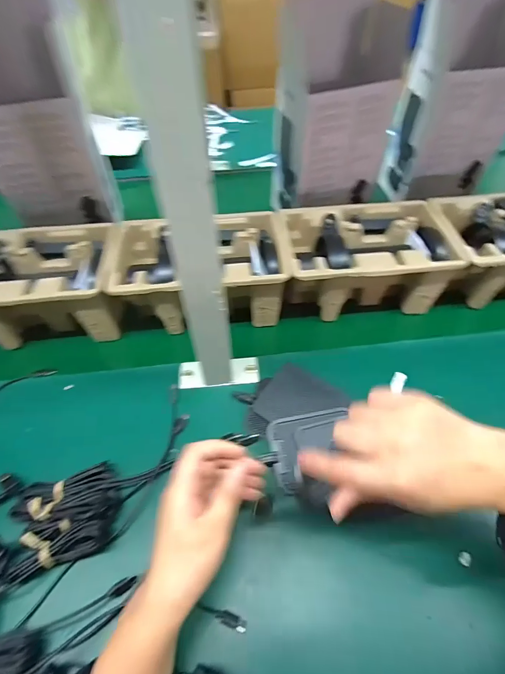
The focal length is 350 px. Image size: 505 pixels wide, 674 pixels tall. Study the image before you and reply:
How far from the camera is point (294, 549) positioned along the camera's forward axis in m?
0.410

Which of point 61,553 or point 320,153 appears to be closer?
point 61,553

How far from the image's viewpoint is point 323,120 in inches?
19.73

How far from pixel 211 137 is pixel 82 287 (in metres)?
0.615

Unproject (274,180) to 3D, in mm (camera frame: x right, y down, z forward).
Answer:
(41, -294, 662)

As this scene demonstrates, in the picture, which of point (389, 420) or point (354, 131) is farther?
point (354, 131)

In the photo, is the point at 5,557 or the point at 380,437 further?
the point at 5,557

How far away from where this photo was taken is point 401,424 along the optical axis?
24.1 centimetres

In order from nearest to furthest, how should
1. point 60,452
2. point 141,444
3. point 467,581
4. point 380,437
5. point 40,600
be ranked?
point 380,437
point 40,600
point 467,581
point 60,452
point 141,444

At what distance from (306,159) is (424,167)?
23.1 centimetres

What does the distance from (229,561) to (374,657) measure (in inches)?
6.91

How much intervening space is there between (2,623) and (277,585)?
264 mm

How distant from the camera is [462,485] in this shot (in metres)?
0.231

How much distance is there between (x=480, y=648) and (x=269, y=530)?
23.4cm

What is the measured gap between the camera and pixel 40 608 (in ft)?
1.044

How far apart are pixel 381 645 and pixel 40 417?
46.2 centimetres

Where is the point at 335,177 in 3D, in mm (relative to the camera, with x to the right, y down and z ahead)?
(137, -264, 582)

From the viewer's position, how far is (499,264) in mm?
446

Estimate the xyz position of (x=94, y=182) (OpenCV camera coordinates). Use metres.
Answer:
(-0.260, -0.254, 0.579)

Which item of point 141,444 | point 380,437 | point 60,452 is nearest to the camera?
point 380,437

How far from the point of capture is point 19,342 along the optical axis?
0.502 meters

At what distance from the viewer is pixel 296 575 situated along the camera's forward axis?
0.401 m

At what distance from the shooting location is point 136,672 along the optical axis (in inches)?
9.09
